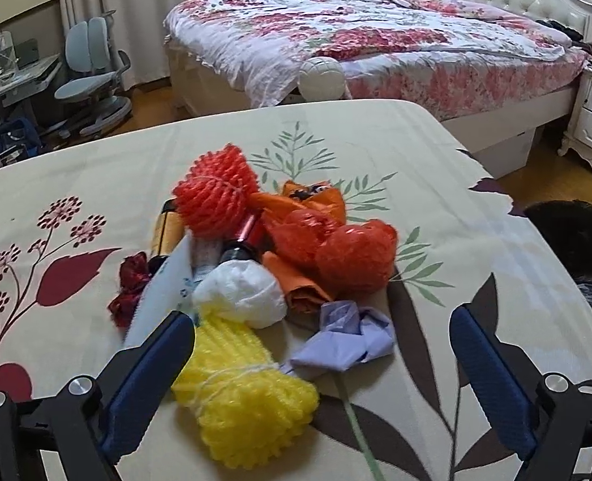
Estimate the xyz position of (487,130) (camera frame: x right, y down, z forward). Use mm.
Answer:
(659, -375, 1028)

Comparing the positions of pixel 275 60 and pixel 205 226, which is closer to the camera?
pixel 205 226

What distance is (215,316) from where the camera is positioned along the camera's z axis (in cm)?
16.5

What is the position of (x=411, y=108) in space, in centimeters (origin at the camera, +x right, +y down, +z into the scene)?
(15.6, -18.0, 43.2)

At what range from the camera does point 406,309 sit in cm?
20.4

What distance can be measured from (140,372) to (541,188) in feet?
5.573

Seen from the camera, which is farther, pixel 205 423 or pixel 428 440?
pixel 428 440

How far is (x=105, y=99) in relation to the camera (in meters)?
2.121

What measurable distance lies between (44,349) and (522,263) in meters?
0.355

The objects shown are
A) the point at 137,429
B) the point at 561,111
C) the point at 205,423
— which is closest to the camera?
the point at 137,429

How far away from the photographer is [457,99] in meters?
0.855

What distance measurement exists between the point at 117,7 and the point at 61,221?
8.703 feet

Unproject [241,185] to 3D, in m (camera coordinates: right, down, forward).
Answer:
(-0.037, -0.037, 0.233)

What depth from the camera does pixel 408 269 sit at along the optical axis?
0.746ft

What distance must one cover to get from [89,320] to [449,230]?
0.276m

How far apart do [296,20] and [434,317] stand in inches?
43.12

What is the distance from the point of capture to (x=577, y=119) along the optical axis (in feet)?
4.254

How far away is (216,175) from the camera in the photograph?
0.227 meters

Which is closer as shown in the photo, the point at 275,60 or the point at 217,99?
the point at 275,60

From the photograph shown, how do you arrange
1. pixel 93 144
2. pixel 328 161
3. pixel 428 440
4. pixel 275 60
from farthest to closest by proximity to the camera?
pixel 275 60 > pixel 93 144 > pixel 328 161 > pixel 428 440

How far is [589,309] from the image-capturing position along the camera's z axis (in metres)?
0.190

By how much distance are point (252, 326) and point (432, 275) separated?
126 millimetres

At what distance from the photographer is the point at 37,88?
1448 mm
